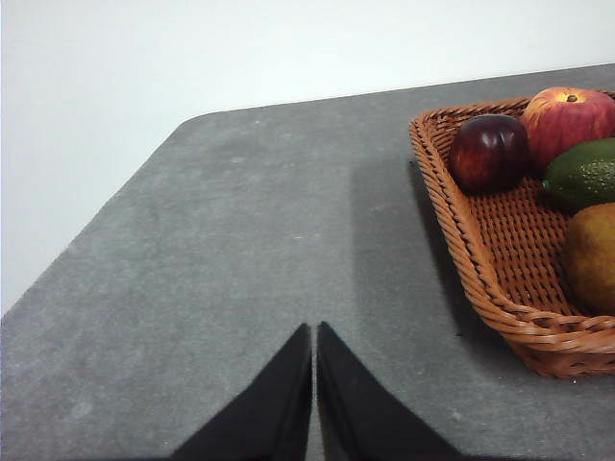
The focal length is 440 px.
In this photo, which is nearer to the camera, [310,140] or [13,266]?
[310,140]

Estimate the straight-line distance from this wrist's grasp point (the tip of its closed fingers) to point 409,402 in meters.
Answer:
0.132

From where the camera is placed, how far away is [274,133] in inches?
24.51

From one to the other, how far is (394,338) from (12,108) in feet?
2.547

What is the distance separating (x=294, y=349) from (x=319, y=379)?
21mm

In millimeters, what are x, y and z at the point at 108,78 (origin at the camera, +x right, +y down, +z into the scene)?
(-335, -248, 711)

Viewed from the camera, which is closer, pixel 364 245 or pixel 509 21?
pixel 364 245

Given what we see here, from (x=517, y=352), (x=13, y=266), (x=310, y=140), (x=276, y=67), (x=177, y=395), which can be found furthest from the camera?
(x=13, y=266)

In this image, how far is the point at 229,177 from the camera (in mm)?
503

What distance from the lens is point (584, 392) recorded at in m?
0.221

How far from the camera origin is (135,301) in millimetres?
333

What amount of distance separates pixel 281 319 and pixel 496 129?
0.221 m

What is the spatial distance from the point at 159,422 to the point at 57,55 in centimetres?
67.9

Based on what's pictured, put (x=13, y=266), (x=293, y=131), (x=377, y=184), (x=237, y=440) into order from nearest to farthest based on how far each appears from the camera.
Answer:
(x=237, y=440), (x=377, y=184), (x=293, y=131), (x=13, y=266)

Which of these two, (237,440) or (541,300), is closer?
(237,440)

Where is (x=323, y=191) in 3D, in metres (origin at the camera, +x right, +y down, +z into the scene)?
(0.009, -0.040, 0.440)

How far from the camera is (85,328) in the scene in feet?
1.031

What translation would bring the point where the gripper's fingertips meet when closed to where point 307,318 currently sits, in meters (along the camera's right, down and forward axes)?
(-0.006, 0.029, 0.169)

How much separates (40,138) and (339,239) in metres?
0.657

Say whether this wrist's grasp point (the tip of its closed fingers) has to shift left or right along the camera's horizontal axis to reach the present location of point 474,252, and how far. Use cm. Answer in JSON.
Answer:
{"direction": "right", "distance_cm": 8.6}

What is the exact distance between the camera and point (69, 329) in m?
0.317

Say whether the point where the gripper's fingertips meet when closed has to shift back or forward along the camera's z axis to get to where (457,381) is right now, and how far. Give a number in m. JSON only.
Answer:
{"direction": "forward", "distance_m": 0.113}

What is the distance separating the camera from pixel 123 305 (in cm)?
33.1

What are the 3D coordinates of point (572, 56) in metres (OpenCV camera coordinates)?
(0.394, -0.269, 0.671)

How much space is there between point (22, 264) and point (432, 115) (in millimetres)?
841

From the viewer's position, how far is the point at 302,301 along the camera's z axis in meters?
0.308

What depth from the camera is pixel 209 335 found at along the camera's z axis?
0.291 meters
